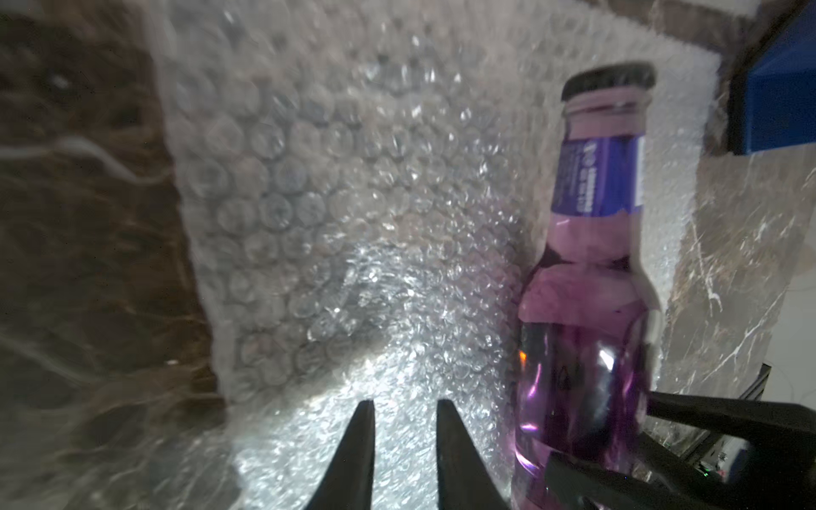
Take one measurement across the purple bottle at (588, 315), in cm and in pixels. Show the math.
Actual size ≈ 14.3 cm
Opposite edges: (583, 459), (599, 68)
Apparent size = √((599 - 583)² + (459 - 68)²) = 391 px
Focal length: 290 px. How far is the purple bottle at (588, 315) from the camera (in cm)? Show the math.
Depth = focal length · actual size / apparent size = 290 · 14.3 / 391 = 10.6 cm
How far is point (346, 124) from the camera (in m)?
0.092
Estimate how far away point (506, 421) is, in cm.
16.8
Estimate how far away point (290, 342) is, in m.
0.099
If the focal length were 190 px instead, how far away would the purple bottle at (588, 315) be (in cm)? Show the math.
Depth = focal length · actual size / apparent size = 190 · 14.3 / 391 = 6.9 cm
